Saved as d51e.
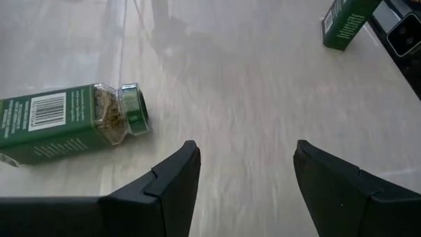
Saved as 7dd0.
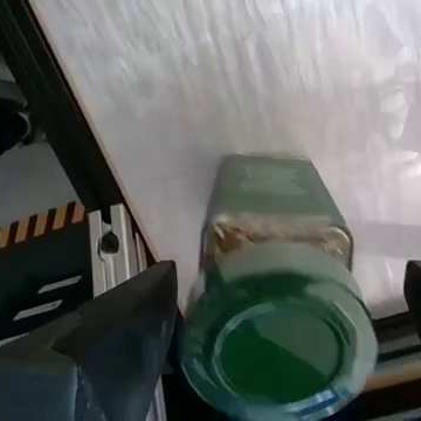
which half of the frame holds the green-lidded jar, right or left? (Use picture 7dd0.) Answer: right
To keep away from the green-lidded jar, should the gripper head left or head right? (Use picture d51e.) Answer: right
